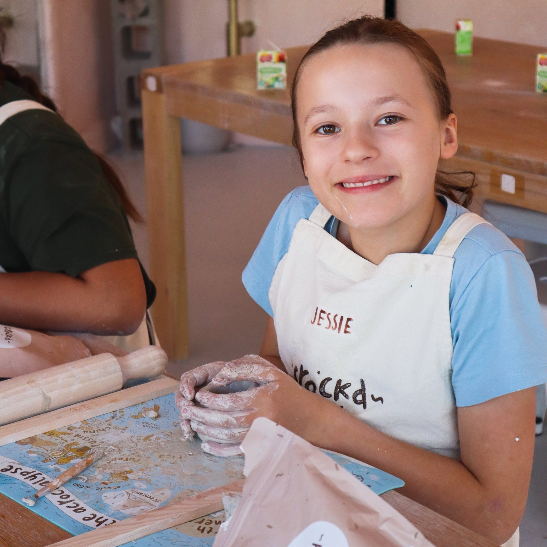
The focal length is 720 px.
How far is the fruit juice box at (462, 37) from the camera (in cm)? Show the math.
Endpoints: (464, 19), (463, 55)
Actual size ≈ 12.7 cm
Size in pixels = √((464 - 463)² + (55 - 19)²) = 36 px
Depth = focal length × actual size / size in pixels = 720 × 12.7 / 36 = 254.0 cm
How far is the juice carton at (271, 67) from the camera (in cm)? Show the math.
Endpoints: (271, 50), (271, 88)
Actual size ≈ 11.3 cm
Size in pixels = 88 - 50 = 38 px
Depth = focal length × actual size / size in pixels = 720 × 11.3 / 38 = 214.1 cm
